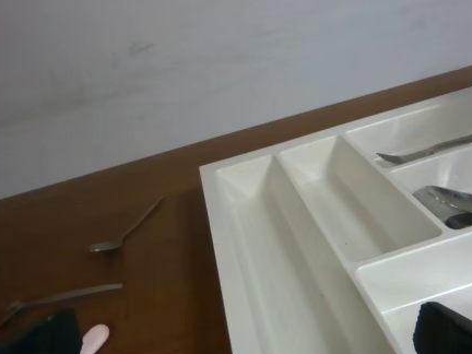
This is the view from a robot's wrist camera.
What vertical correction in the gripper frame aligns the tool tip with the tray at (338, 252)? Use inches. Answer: down: 3.2 in
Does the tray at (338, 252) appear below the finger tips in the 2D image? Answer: no
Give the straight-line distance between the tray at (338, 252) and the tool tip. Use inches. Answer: 7.2 in
